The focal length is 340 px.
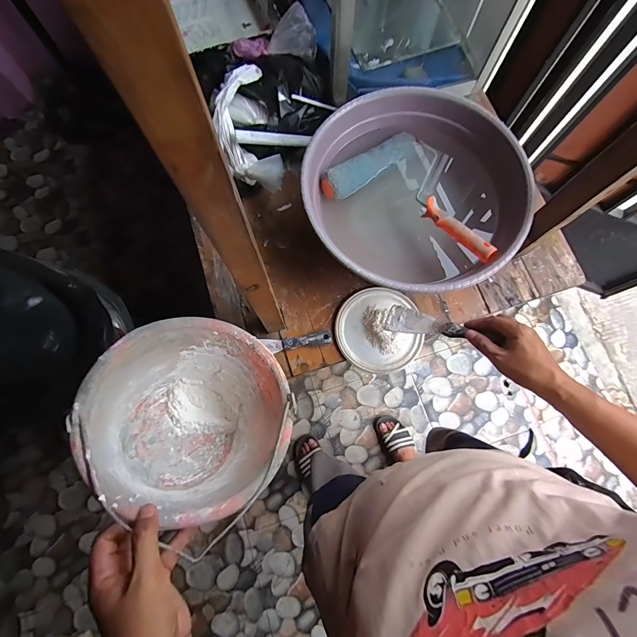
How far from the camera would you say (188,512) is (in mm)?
363

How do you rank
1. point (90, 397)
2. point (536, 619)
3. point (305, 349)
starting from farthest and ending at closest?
point (305, 349) > point (90, 397) > point (536, 619)

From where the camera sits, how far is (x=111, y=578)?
0.979 ft

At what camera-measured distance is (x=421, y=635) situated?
0.756 ft

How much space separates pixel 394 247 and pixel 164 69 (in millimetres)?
626

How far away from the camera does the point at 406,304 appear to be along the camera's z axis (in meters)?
0.710

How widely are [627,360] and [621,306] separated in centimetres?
25.1

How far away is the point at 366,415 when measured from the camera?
136.4 centimetres

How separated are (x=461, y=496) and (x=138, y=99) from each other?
0.394 meters

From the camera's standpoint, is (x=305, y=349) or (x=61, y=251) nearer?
(x=305, y=349)

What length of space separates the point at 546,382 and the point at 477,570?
26.7 cm

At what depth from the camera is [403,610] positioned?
253 millimetres

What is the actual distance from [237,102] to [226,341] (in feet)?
1.933

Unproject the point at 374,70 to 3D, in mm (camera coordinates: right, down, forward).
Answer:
(141, -621, 846)

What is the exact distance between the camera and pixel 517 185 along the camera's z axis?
649 mm

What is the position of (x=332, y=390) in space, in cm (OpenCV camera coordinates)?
(5.6, 29.5, 138.5)

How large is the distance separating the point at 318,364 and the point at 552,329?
4.404 feet

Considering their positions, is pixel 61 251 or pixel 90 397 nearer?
pixel 90 397

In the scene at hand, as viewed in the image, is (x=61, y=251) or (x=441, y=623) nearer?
(x=441, y=623)

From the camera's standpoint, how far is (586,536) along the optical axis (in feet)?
0.844

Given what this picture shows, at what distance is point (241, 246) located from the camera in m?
0.331

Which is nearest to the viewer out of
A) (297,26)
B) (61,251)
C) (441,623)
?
(441,623)

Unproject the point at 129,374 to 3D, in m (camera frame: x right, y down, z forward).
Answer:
(-0.252, 0.075, 0.451)
